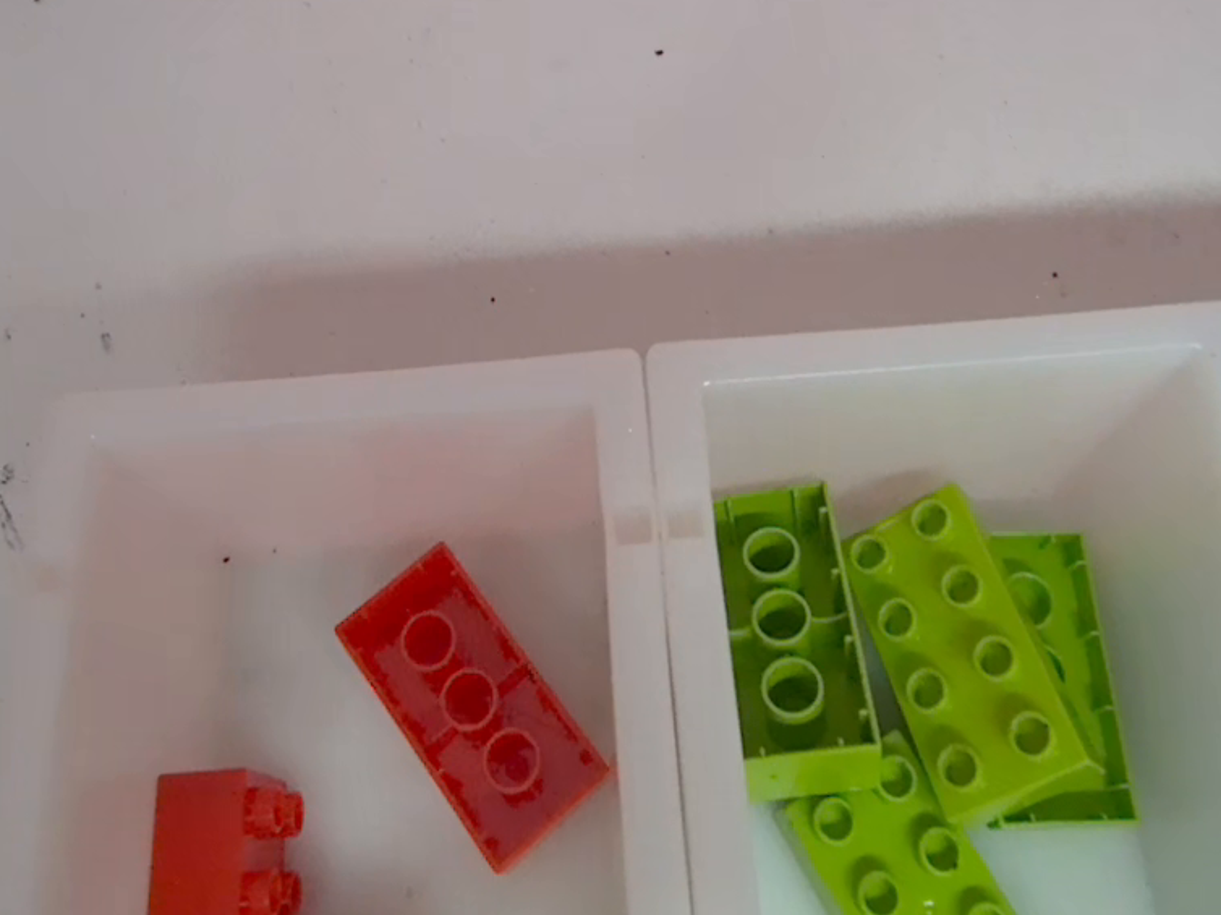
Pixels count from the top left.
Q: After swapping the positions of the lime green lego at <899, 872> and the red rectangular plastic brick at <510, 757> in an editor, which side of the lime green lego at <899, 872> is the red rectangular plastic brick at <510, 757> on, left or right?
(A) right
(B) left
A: A
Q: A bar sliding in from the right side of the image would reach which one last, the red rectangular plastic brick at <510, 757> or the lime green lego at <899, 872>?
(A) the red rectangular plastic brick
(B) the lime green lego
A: A
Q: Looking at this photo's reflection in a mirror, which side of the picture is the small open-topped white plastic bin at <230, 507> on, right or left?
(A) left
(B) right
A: B
